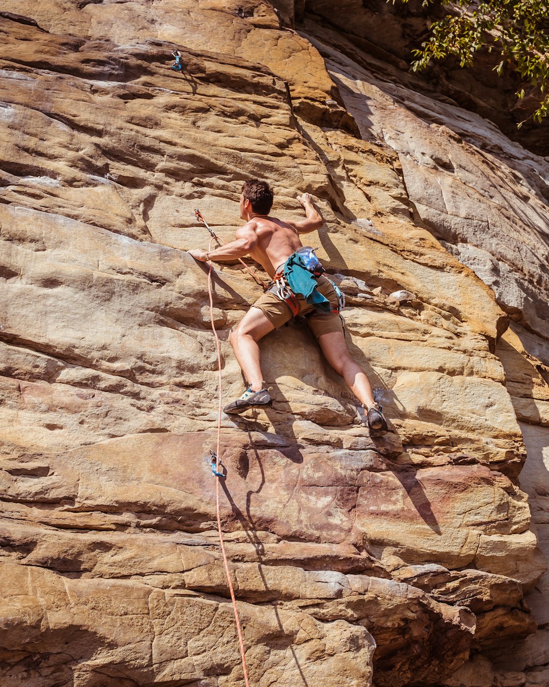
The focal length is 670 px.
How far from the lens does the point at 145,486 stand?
465 centimetres

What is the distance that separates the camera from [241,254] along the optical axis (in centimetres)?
600

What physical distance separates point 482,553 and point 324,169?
4372mm

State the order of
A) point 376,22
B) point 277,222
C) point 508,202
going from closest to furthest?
1. point 277,222
2. point 508,202
3. point 376,22

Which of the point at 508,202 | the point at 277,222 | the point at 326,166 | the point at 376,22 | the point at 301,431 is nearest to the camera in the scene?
the point at 301,431

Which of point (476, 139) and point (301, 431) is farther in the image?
point (476, 139)

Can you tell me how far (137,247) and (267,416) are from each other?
6.25 feet

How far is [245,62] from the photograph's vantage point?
8.16 meters

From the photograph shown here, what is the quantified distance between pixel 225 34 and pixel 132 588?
7500mm

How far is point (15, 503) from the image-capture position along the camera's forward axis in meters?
4.34

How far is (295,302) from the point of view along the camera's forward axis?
5.71 meters

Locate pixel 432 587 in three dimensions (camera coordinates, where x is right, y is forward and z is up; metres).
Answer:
(1.20, 5.13, -1.86)

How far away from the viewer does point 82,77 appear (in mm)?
7309

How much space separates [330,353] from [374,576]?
75.1 inches

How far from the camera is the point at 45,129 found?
645cm

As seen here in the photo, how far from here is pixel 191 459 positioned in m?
4.89

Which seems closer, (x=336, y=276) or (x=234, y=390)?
(x=234, y=390)

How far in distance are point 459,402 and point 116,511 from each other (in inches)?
126

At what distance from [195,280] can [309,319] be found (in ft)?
3.51

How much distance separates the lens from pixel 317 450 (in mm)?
5270

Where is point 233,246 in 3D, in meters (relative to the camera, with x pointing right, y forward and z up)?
(-0.37, 5.98, 0.86)

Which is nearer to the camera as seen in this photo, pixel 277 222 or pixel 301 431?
pixel 301 431

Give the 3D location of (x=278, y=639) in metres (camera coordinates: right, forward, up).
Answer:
(0.02, 4.33, -1.90)
